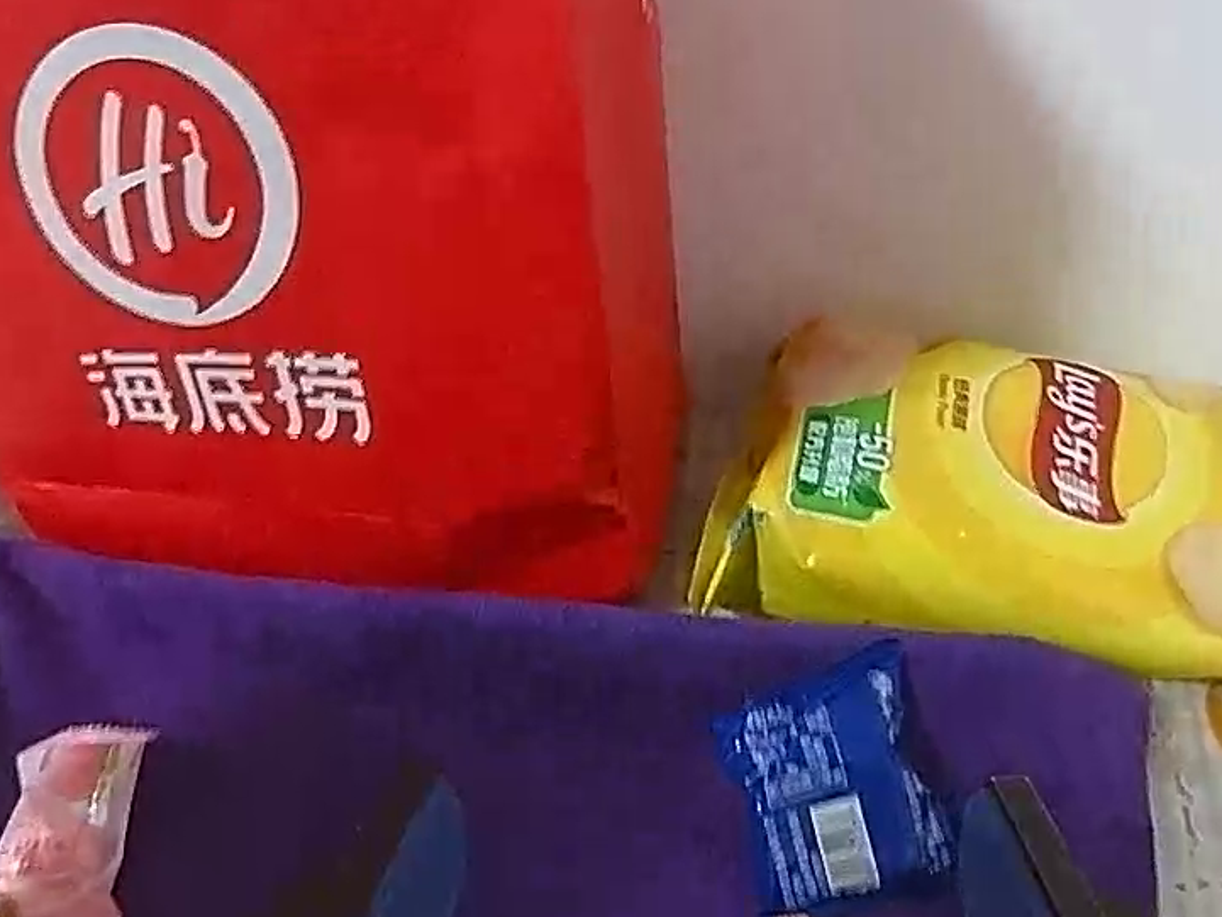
Where would you grab the small blue packet located at (x=836, y=777), its left or right side, to pull it out toward the nearest side edge of the image?
Options: right | left
right

To stack the pink peach packet located at (x=68, y=844) on top of the small blue packet located at (x=836, y=777), which way across the picture must the pink peach packet located at (x=68, y=844) be moved, left or right?
Options: left | right
right

